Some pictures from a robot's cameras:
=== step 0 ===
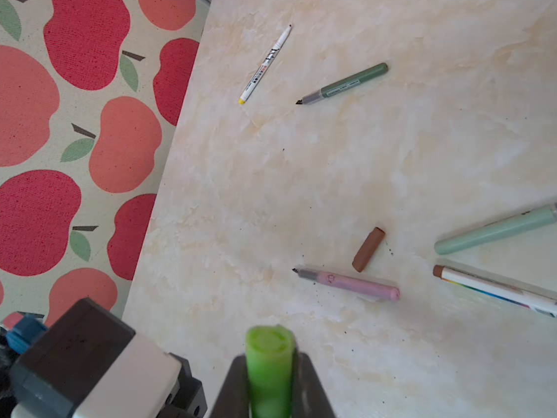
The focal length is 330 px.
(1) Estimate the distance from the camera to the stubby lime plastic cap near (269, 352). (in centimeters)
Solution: 8.2 centimetres
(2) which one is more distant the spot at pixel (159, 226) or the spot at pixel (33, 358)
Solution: the spot at pixel (159, 226)
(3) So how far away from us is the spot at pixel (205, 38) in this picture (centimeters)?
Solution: 65.3 centimetres
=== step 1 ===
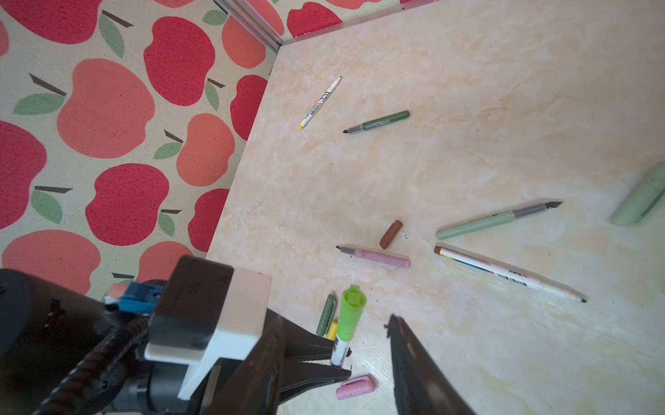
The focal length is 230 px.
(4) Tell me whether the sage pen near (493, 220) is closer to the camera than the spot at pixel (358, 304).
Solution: no
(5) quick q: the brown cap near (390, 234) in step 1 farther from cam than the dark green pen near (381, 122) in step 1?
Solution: no
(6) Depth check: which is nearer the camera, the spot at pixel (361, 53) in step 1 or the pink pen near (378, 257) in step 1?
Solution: the pink pen near (378, 257) in step 1
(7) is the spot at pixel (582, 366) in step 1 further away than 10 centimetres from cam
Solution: yes
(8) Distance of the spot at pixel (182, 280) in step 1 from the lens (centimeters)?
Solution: 10.2 centimetres
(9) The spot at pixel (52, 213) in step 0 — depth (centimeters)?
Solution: 61.4 centimetres
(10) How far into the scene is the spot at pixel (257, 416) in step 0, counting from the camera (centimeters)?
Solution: 8.9 centimetres
